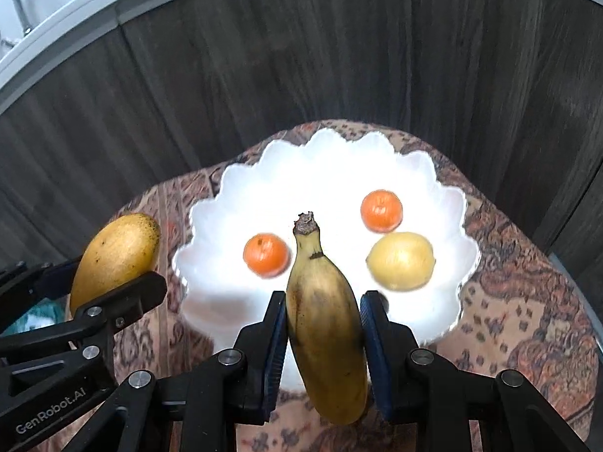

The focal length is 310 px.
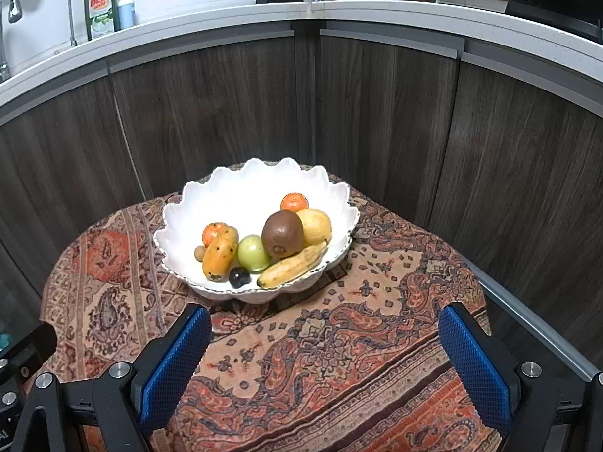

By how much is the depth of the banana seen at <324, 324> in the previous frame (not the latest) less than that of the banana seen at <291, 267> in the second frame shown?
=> 10.7 in
